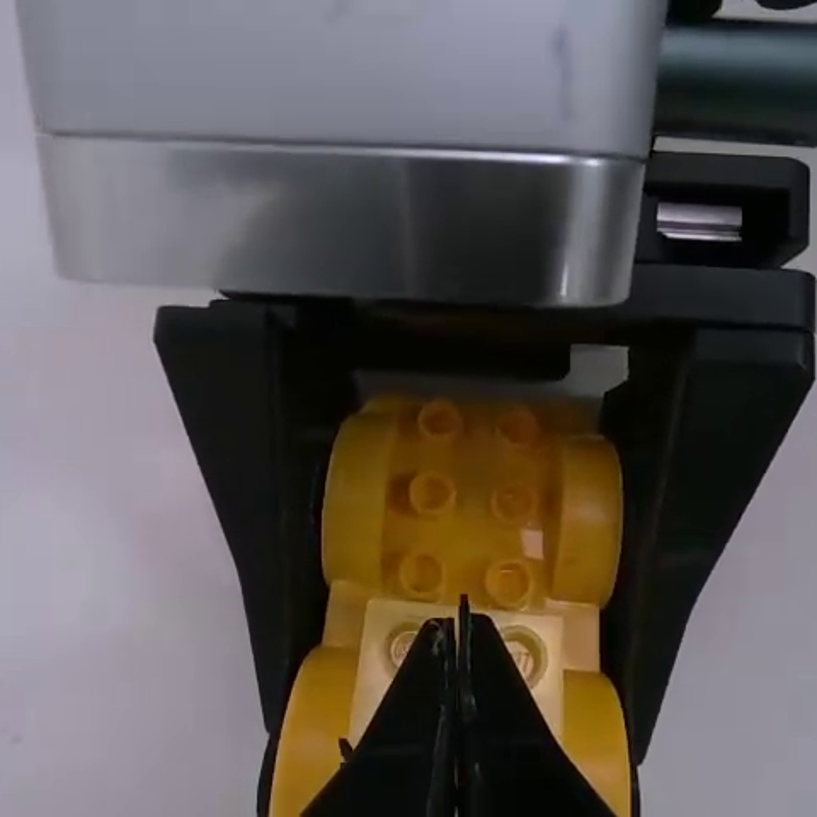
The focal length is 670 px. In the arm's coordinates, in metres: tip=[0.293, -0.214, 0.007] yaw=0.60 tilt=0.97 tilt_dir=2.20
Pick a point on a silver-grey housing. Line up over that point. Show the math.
Silver-grey housing: at (351, 220)
Going straight down, the gripper lands at: (462, 696)
Error right in the picture ~ -0.005 m
Error up in the picture ~ 0.021 m
Picture right, in the arm's axes = (cos(yaw), sin(yaw)) = (cos(0.60), sin(0.60)) = (0.825, 0.565)
Picture up, in the arm's axes = (-sin(yaw), cos(yaw)) = (-0.565, 0.825)
Move = error right * picture right + error up * picture up = -0.005 * (0.825, 0.565) + 0.021 * (-0.565, 0.825) = (-0.016, 0.015) m
New position = tip + move = (0.293, -0.214) + (-0.016, 0.015) = (0.277, -0.199) m
Distance to move = sqrt((-0.016)**2 + 0.015**2) = 0.022 m
Lined up already (within 0.02 m)? 0.022 >= 0.02, so no
